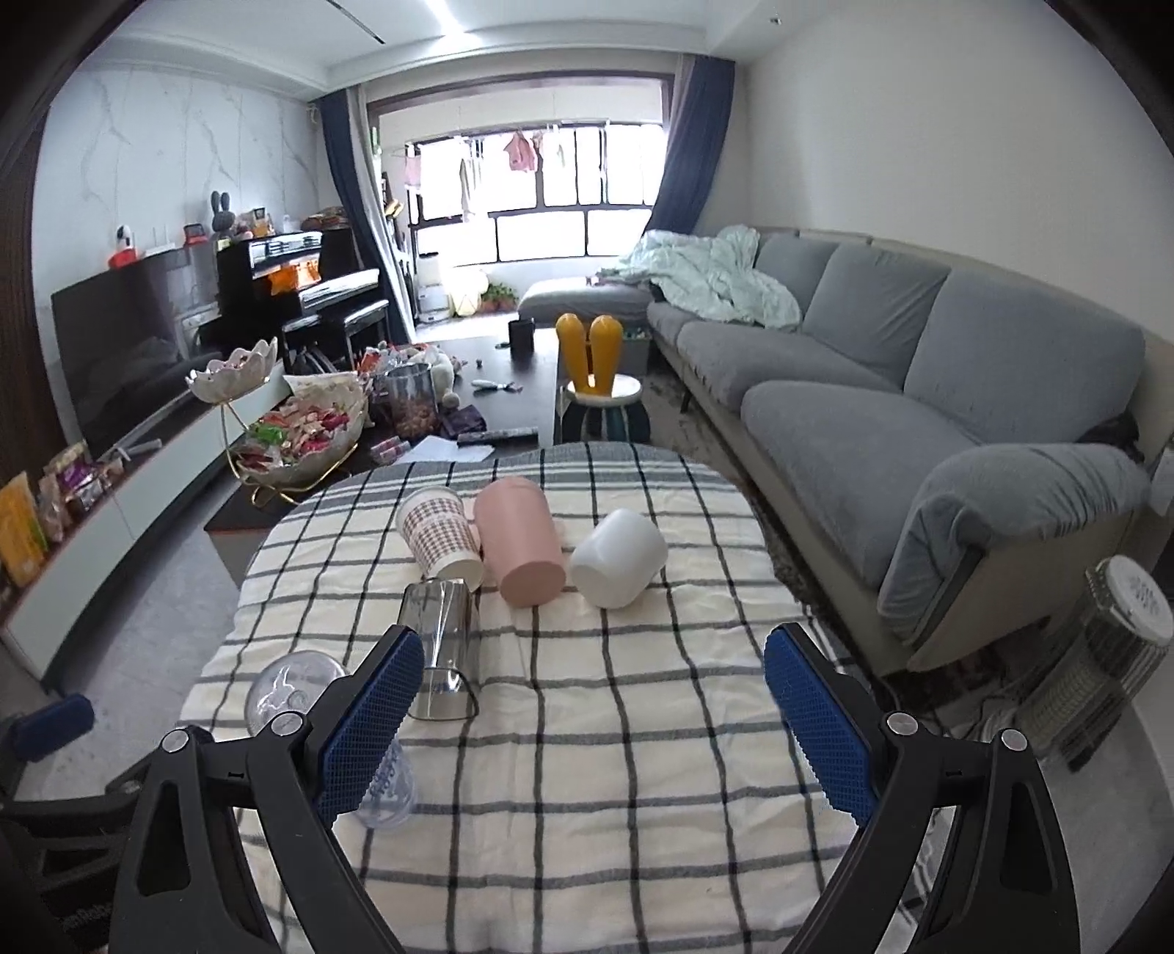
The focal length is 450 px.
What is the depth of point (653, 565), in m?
0.371
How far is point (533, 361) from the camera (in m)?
1.315
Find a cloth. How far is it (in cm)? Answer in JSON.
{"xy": [711, 279], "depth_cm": 199.3}
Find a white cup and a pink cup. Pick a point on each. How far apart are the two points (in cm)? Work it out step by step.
White cup: pixel (617, 561), depth ≈ 35.3 cm
Pink cup: pixel (511, 514), depth ≈ 39.3 cm
Gap across the image ≈ 9.7 cm
Depth gap = 39.3 − 35.3 = 4.0 cm
Straight-line distance = √(gap across the image² + depth gap²) = √(9.7² + 4.0²) = 10.5 cm
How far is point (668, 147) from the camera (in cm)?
245.9
